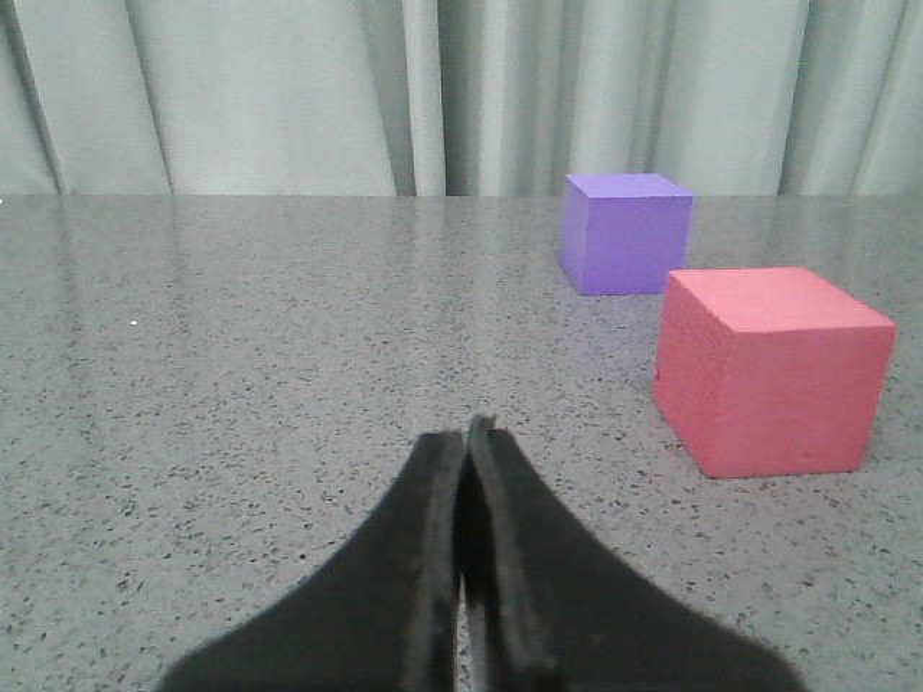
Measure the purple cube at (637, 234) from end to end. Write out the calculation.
Real span ~ 7.7 cm
Endpoints: (561, 234), (687, 234)
Apparent span = 687 - 561 = 126 px
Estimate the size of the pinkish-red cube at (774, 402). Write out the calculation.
Real span ~ 8.2 cm
Endpoints: (774, 268), (774, 475)
Apparent span = 475 - 268 = 207 px
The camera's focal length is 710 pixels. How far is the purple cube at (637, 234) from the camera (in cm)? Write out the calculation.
Depth = focal length * real span / apparent span = 710 * 7.7 / 126 = 43.4 cm
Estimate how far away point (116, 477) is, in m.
0.254
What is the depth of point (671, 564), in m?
0.217
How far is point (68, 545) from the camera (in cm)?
22.2
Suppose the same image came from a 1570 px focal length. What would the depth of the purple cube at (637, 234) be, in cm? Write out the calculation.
Depth = focal length * real span / apparent span = 1570 * 7.7 / 126 = 95.9 cm
